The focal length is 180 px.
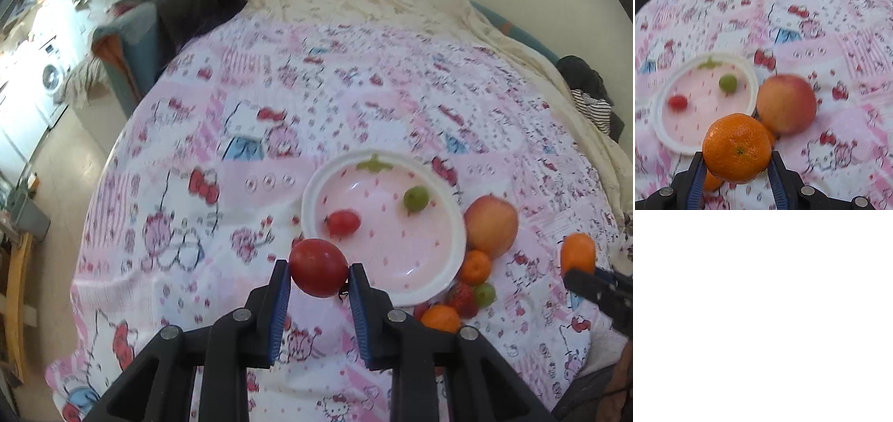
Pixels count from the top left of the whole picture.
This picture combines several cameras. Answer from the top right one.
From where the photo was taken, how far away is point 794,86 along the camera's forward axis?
0.716ft

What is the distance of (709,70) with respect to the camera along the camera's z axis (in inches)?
13.59

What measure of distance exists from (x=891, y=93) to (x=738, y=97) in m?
0.250

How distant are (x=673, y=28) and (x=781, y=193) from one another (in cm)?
52.0

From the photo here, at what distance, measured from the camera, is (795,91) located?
8.51 inches

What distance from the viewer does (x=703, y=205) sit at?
0.697 ft

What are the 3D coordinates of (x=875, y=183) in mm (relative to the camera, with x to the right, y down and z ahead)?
(140, 92, 180)

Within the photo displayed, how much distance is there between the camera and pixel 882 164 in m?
0.187

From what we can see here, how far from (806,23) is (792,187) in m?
0.339

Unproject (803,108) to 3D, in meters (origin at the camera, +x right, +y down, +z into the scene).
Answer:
(0.048, 0.004, 0.219)

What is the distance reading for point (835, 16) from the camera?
335 millimetres

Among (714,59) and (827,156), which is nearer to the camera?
(827,156)

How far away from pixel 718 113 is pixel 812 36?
0.723 feet

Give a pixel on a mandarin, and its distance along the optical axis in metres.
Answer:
(736, 147), 0.097 metres

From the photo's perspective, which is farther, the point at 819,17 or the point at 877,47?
the point at 819,17

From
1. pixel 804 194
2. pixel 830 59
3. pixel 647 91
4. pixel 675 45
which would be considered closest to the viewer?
pixel 804 194

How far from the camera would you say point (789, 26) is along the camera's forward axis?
13.58 inches

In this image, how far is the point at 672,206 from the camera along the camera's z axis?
63mm
